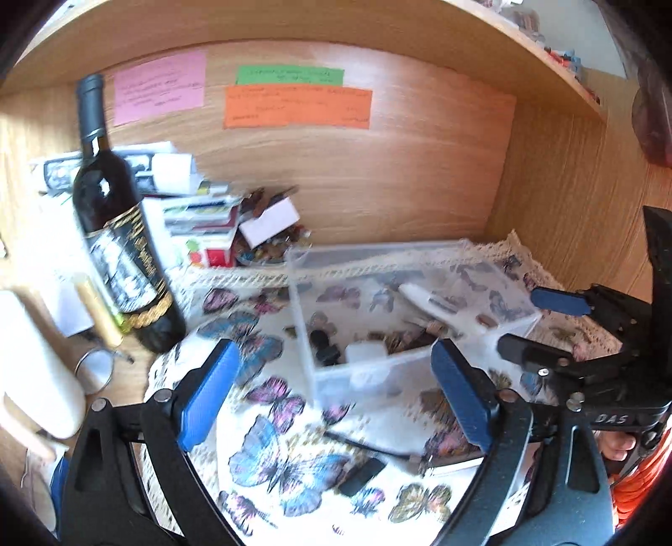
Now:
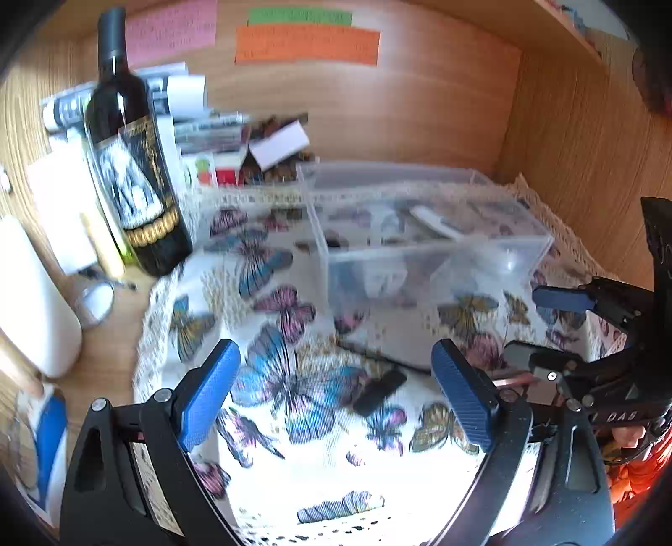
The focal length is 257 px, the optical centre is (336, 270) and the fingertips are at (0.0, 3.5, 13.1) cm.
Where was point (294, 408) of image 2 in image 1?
[287, 488]
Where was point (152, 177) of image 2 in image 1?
[143, 267]
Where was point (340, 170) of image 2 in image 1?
[329, 251]
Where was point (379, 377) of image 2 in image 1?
[361, 464]
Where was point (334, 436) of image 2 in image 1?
[322, 511]
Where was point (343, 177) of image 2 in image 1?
[333, 257]
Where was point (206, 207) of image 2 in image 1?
[198, 286]
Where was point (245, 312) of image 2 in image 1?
[239, 399]
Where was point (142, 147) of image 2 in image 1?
[130, 239]
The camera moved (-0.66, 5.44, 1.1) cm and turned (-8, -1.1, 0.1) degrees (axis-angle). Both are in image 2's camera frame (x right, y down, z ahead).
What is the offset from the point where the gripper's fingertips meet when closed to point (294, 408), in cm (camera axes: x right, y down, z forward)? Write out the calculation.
Same point in image 1: (287, 488)
Lens distortion: too large to triangulate
Depth by eye: about 15.0 cm
Right of the camera: about -2.7 cm
Down from the camera: about 9.0 cm
Offset = (right, down, depth) - fingertips = (-2.7, 9.0, 15.0) - (0.0, 3.5, 13.1) = (-2.7, 5.5, 1.9) cm
Would closing now pinch that exact spot? no
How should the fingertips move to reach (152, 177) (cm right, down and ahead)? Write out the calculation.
Same point in image 1: (143, 267)
Lens distortion: too large to triangulate
Depth by eye: about 17.3 cm
Right of the camera: about -16.2 cm
Down from the camera: about -8.2 cm
Offset = (right, down, depth) - fingertips = (-16.2, -8.2, 17.3) - (0.0, 3.5, 13.1) = (-16.2, -11.7, 4.2) cm
Would closing now pinch that exact spot? no
